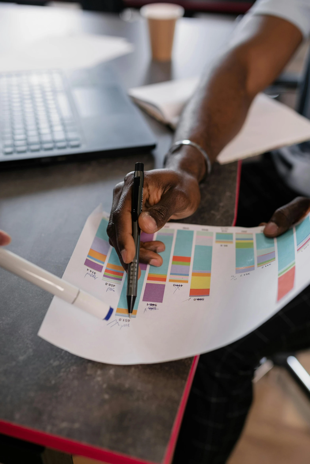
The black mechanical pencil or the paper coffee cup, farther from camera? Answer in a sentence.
For the black mechanical pencil versus the paper coffee cup, the deeper object is the paper coffee cup.
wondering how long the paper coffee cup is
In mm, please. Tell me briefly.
The estimated length of the paper coffee cup is 99mm.
